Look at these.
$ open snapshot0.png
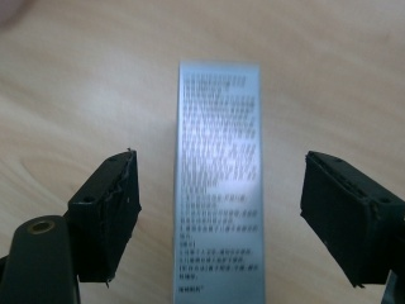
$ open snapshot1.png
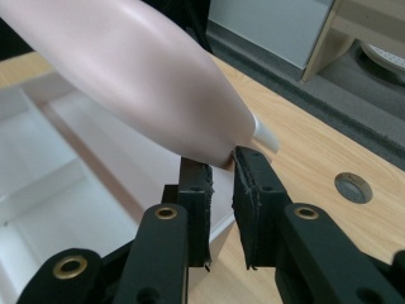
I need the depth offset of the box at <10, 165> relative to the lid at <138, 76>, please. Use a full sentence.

The distance from the camera to the box at <10, 165> exceeds that to the lid at <138, 76> by 14.2 cm.

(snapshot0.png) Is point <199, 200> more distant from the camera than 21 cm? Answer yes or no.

No.

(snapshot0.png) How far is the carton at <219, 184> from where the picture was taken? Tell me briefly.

The camera depth at the carton at <219, 184> is 10.6 cm.

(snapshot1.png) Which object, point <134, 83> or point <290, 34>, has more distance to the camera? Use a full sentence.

Given point <134, 83> and point <290, 34>, the farther one from the lens is point <290, 34>.

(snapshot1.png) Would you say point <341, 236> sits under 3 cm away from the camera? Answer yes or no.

No.

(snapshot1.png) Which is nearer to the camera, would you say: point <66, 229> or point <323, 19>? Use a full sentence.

In the depth comparison of point <66, 229> and point <323, 19>, the closer one is point <66, 229>.

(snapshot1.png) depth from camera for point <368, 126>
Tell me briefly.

The camera depth at point <368, 126> is 135.1 cm.

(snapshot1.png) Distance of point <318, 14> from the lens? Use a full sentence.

The distance from the camera to point <318, 14> comes out to 131.8 cm.

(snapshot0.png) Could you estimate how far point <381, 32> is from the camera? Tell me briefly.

Looking through the camera, point <381, 32> is about 23.1 cm away.

